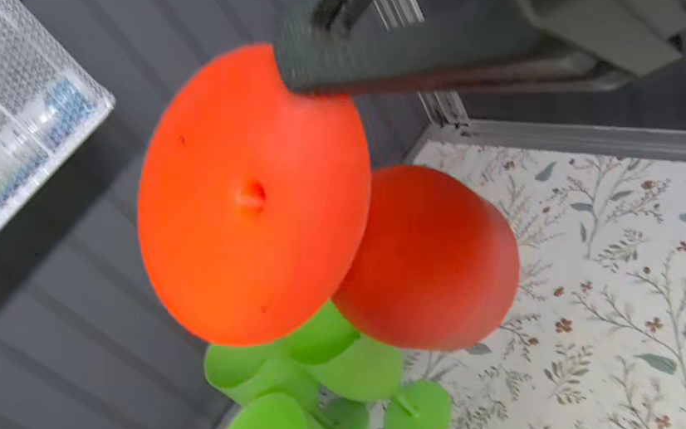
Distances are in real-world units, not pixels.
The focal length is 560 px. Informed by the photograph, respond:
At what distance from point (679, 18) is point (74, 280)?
60.0 centimetres

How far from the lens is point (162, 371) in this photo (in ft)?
2.157

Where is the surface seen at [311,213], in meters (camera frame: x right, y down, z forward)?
(-0.007, 0.001, 0.143)

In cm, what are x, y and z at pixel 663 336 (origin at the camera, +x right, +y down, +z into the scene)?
(28.1, 10.0, 45.9)

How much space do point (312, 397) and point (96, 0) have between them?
40.4 centimetres

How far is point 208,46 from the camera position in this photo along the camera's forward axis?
0.651 metres

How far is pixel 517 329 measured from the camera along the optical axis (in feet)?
1.780

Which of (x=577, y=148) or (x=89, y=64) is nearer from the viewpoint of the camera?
(x=89, y=64)

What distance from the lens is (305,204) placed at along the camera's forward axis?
0.475 ft

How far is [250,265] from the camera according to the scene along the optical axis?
148 millimetres

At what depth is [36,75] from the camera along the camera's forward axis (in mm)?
455

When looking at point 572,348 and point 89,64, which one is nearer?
point 572,348

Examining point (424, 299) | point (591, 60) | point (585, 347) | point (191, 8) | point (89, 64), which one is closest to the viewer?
point (591, 60)

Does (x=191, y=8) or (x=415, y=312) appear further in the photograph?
(x=191, y=8)

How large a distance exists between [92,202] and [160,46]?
0.542 feet

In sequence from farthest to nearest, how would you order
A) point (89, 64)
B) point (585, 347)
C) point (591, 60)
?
1. point (89, 64)
2. point (585, 347)
3. point (591, 60)

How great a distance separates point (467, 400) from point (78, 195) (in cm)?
42.8

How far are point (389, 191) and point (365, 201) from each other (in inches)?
2.75

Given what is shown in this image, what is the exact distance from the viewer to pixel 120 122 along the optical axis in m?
0.600

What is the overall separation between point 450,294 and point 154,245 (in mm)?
115

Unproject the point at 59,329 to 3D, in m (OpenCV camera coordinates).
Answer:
(-0.287, 0.114, 0.582)

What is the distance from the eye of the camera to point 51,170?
43.7 cm

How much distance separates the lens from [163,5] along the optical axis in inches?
24.25
